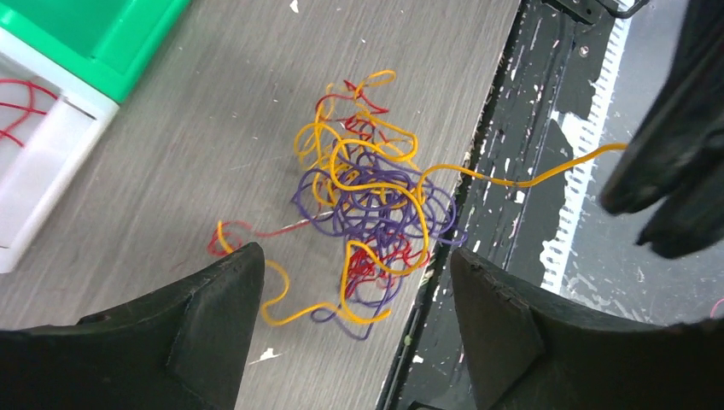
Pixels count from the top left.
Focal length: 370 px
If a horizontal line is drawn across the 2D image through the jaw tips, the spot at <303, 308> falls below it.
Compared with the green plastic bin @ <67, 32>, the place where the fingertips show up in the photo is lower.
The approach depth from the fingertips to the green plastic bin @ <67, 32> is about 6.8 inches.
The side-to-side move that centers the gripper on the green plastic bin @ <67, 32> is 8.0 inches to the left.
